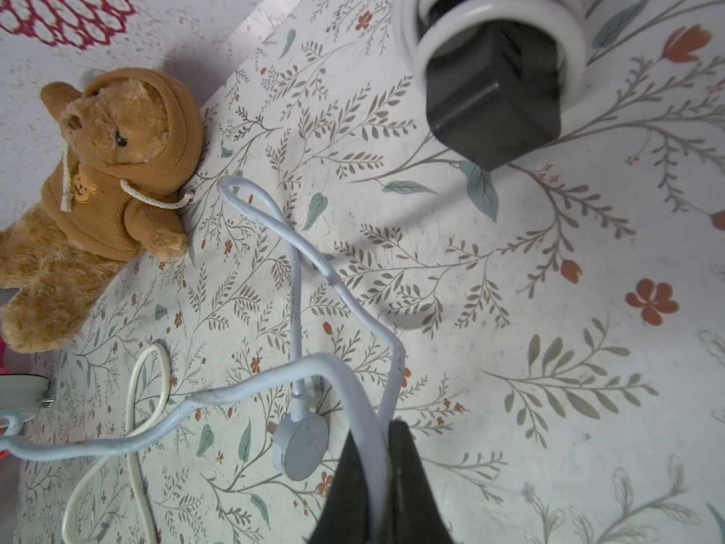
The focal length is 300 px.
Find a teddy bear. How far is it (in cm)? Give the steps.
Position in the image: (103, 216)
Endpoints: (27, 352), (160, 72)
Span in the image = sqrt((160 - 27)**2 + (352 - 72)**2) = 310 px
True span ~ 30.6 cm
Depth = focal length * true span / span in the image = 300 * 30.6 / 310 = 29.6 cm
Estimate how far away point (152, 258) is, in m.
0.40
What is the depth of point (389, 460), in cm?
7.6
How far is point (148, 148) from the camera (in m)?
0.30
